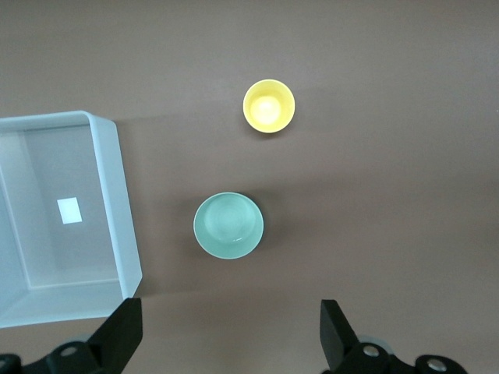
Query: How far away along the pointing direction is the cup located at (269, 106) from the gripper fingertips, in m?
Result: About 0.377 metres.
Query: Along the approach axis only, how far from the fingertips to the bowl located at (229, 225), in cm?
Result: About 39.8 centimetres.
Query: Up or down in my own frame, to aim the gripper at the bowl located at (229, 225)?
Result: Down.
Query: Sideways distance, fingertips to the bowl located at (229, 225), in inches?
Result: Left 1.3 inches.
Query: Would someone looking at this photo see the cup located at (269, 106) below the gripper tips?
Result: No.
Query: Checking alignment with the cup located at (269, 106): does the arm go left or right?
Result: Right.
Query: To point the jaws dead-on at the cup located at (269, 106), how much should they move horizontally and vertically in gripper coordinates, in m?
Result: Right 0.040 metres, then up 0.176 metres.
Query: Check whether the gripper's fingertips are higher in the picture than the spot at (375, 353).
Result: Yes.
